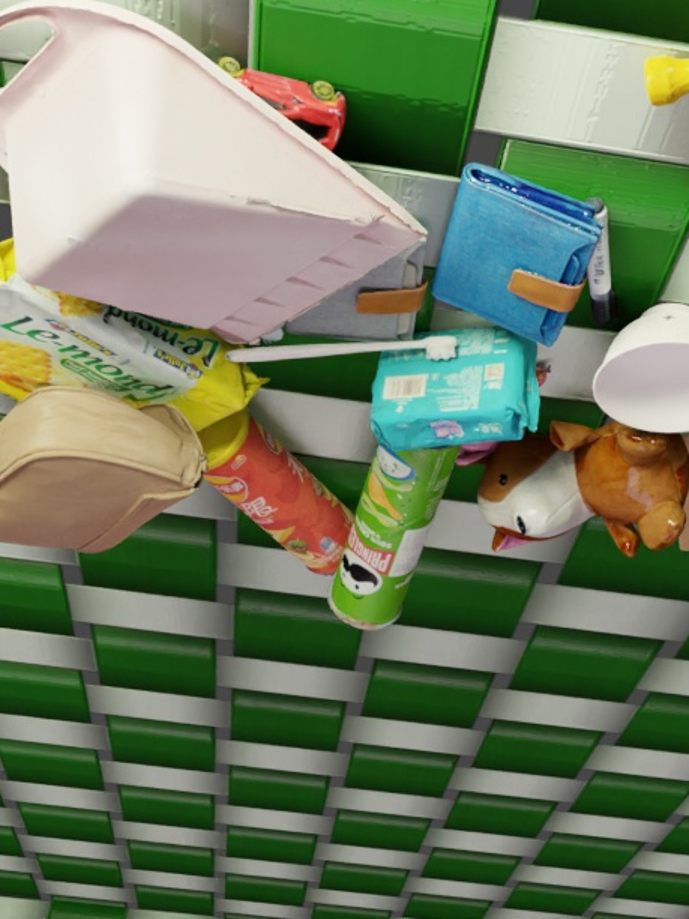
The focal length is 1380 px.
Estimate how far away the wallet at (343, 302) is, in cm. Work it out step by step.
Opposite edges: (286, 327), (425, 244)
Real size ≈ 12.0 cm
Apparent size = sqrt((425 - 286)^2 + (327 - 244)^2) = 162 px
Depth = focal length * real size / apparent size = 1380 * 12.0 / 162 = 102.2 cm
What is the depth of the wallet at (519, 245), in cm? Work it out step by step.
Opposite edges: (446, 226), (586, 280)
Real size ≈ 10.6 cm
Apparent size = sqrt((586 - 446)^2 + (280 - 226)^2) = 150 px
Depth = focal length * real size / apparent size = 1380 * 10.6 / 150 = 97.5 cm
